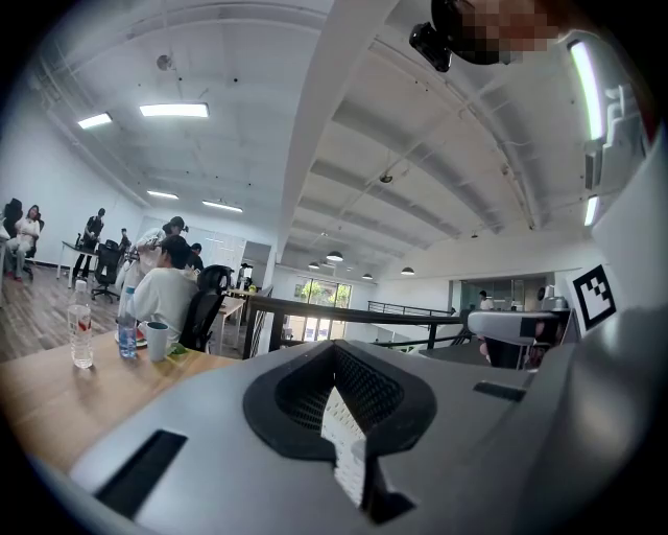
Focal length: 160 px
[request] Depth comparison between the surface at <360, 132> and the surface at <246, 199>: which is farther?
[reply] the surface at <246, 199>
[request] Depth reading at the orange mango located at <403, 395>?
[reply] not in frame
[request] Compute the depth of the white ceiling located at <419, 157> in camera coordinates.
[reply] 2.26 m
